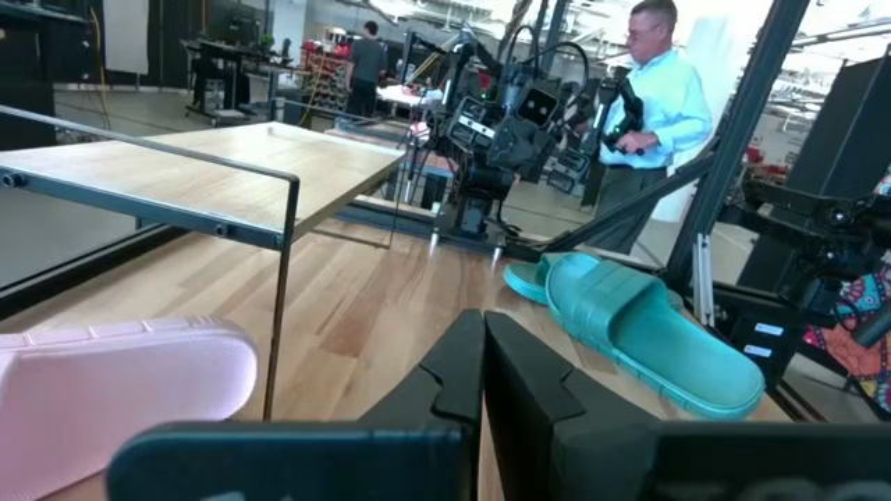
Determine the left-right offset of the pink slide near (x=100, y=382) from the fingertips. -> 18.3 cm to the left
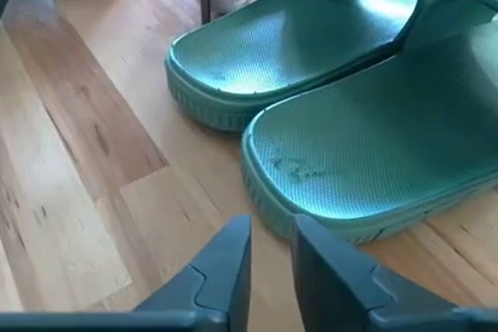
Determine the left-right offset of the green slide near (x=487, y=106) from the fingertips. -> 12.4 cm to the right
